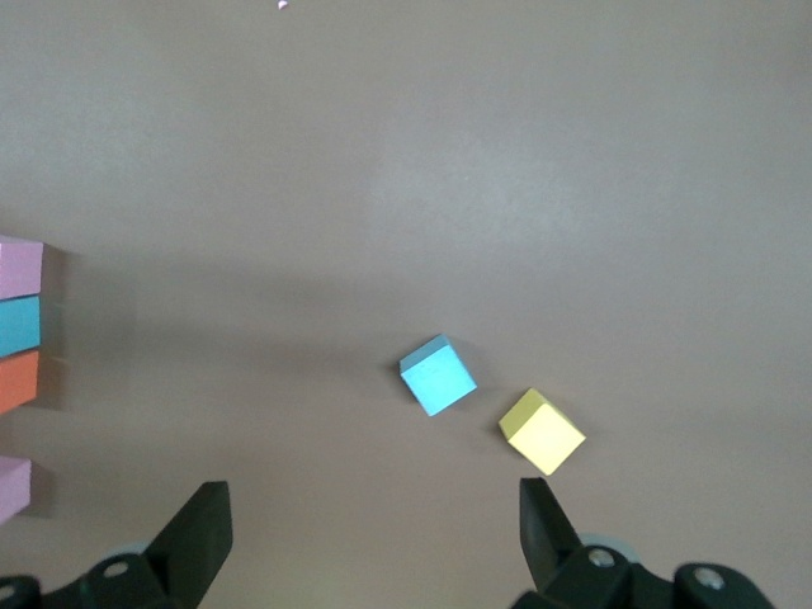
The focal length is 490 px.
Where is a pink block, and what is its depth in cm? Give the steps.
Location: (20, 256)
Endpoints: (21, 239), (21, 296)
Size in the image = 296 - 239 = 57 px
Actual size: about 6.3 cm
Depth = focal length * actual size / size in the image = 490 * 6.3 / 57 = 54.2 cm
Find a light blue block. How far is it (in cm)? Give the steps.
Location: (435, 373)
Endpoints: (419, 349), (453, 401)
Size in the image = sqrt((453 - 419)^2 + (401 - 349)^2) = 62 px
Actual size: about 6.8 cm
Depth = focal length * actual size / size in the image = 490 * 6.8 / 62 = 53.7 cm
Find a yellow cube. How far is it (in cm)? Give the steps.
Location: (537, 430)
Endpoints: (513, 406), (566, 457)
Size in the image = sqrt((566 - 513)^2 + (457 - 406)^2) = 74 px
Actual size: about 8.1 cm
Depth = focal length * actual size / size in the image = 490 * 8.1 / 74 = 53.6 cm
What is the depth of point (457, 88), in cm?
54.2
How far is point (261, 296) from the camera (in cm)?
57.3
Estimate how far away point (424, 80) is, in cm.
54.0
